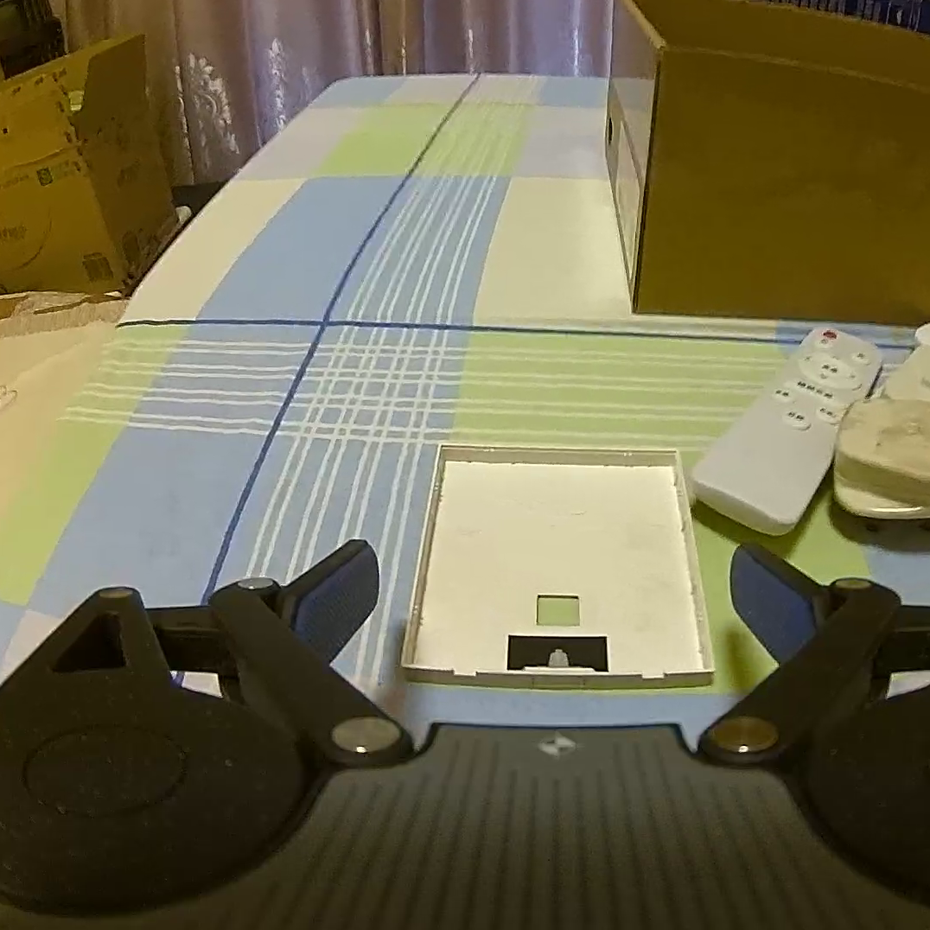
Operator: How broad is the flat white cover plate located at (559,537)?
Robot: 89 mm wide.
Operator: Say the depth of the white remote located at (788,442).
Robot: It's 220 mm away.
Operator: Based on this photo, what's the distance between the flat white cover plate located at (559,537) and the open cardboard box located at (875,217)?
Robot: The distance is about 202 mm.
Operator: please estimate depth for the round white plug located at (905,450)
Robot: Its depth is about 192 mm.
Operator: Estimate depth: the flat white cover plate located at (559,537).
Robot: The camera is 208 mm from the flat white cover plate located at (559,537).
